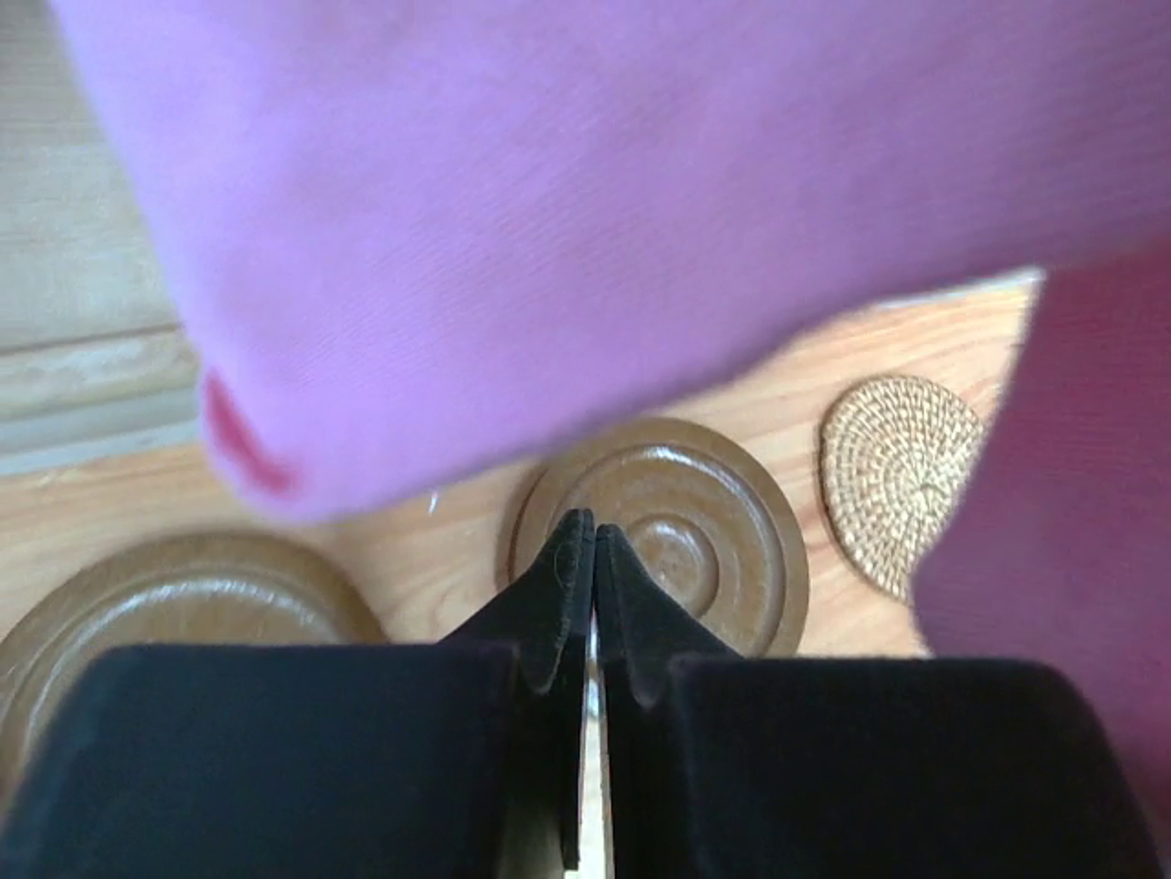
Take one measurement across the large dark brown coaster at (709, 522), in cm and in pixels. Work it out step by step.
Actual size ≈ 10.5 cm
Opposite edges: (538, 479), (807, 568)
Size in pixels = √((807 − 538)² + (568 − 479)²) = 283 px
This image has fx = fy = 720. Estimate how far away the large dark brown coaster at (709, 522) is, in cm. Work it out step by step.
Distance = focal length × actual size / size in pixels = 720 × 10.5 / 283 = 26.7 cm
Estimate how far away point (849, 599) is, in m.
0.280
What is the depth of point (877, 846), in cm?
2.9
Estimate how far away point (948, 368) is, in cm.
32.6
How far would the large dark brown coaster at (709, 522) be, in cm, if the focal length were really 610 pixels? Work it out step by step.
Distance = focal length × actual size / size in pixels = 610 × 10.5 / 283 = 22.6 cm
